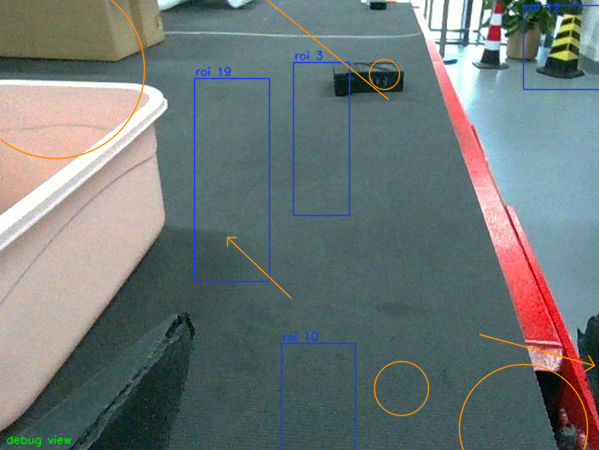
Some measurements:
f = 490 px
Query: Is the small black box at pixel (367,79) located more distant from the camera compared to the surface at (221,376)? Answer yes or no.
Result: yes
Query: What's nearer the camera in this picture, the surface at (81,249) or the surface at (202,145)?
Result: surface at (81,249)
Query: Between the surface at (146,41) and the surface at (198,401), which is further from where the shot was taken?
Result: surface at (146,41)
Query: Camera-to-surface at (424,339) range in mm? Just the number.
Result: 382
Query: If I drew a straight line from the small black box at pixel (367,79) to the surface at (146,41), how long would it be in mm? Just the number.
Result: 689
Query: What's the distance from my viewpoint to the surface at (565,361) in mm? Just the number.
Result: 360
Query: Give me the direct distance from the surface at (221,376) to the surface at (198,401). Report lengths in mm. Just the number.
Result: 24
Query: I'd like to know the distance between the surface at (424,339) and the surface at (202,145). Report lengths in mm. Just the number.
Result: 484
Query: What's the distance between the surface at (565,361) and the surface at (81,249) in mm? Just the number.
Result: 374
